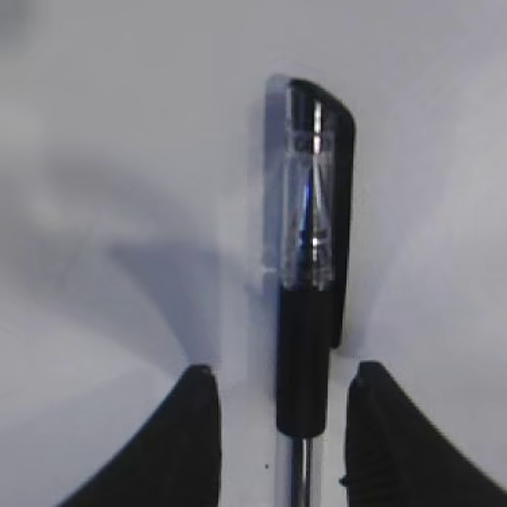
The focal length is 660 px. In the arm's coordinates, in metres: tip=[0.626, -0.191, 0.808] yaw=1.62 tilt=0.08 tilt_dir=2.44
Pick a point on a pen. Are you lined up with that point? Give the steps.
Pen: at (309, 216)
Spot straight below the gripper: (278, 362)
Gap right in the image ≈ 0.006 m
Gap up in the image ≈ 0.028 m
Image right, in the arm's axes = (cos(yaw), sin(yaw)) = (cos(1.62), sin(1.62)) = (-0.049, 0.999)
Image up, in the arm's axes = (-sin(yaw), cos(yaw)) = (-0.999, -0.049)
Move = gap right · image right + gap up · image up = 0.006 · (-0.049, 0.999) + 0.028 · (-0.999, -0.049) = (-0.028, 0.005) m
Goal = tip + move = (0.626, -0.191) + (-0.028, 0.005) = (0.598, -0.186) m
Length of the move = √((-0.028)² + 0.005²) = 0.028 m
Lined up (within 0.02 m)? 0.028 ≥ 0.02, so no
